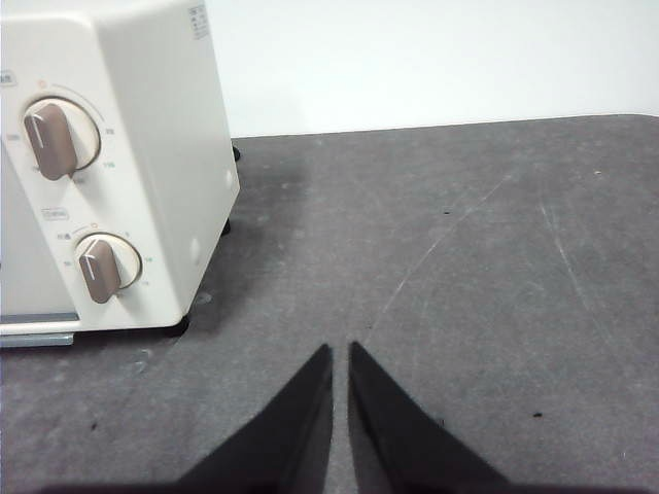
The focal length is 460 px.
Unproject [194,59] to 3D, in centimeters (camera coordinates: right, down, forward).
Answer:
(-10.5, -13.6, 34.0)

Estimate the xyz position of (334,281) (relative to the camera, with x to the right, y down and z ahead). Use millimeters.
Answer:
(-3, 29, 375)

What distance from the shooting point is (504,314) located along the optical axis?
1.084 feet

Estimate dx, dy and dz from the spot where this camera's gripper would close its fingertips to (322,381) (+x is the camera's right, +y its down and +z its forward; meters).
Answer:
(-0.004, -0.001, -0.026)

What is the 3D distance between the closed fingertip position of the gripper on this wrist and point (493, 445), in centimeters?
16.2

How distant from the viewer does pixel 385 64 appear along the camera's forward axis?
67.1 centimetres

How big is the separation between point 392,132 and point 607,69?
321 mm

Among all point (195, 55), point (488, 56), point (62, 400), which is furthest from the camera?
point (488, 56)

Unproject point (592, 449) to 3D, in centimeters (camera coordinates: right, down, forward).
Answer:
(13.0, 10.4, 23.7)

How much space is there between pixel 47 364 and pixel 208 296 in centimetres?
11.4

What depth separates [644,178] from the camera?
51.5cm

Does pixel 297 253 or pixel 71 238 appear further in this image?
pixel 297 253

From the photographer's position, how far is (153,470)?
0.24 m

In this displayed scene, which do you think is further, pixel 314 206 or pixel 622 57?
pixel 622 57

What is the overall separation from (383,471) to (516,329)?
27.0 cm

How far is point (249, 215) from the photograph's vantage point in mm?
485

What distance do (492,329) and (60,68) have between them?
0.951 ft

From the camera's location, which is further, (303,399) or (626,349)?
(626,349)

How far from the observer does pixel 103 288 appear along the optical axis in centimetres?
25.6

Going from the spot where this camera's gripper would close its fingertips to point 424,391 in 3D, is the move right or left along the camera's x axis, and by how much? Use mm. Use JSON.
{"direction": "right", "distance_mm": 50}

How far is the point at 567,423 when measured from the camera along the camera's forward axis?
25.1cm

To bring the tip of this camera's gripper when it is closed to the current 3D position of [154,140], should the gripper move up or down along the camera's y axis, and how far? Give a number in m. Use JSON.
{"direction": "up", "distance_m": 0.088}

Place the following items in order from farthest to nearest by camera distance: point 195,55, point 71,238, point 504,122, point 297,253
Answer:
point 504,122 > point 297,253 > point 195,55 > point 71,238

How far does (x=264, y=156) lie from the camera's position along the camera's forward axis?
2.087 ft

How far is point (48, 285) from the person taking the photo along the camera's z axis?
0.921 ft

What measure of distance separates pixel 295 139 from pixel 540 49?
1.223 feet

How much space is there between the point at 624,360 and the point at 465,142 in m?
0.42
